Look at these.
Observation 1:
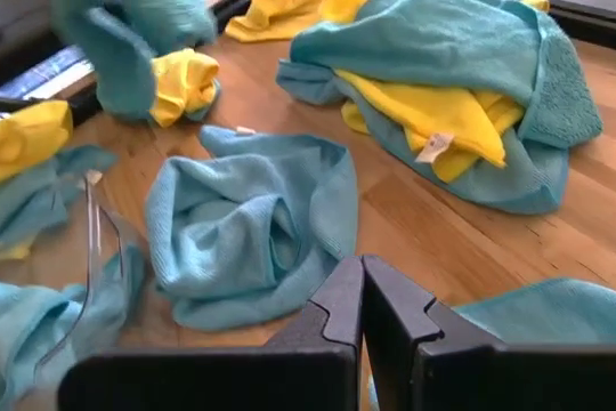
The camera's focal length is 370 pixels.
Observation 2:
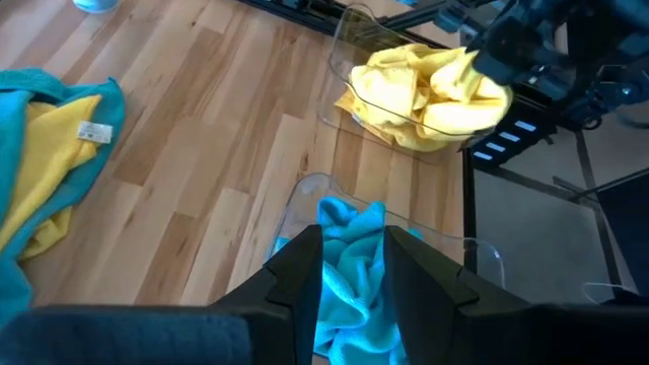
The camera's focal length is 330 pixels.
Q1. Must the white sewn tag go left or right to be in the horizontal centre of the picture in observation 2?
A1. right

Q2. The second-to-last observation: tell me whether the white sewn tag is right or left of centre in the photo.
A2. right

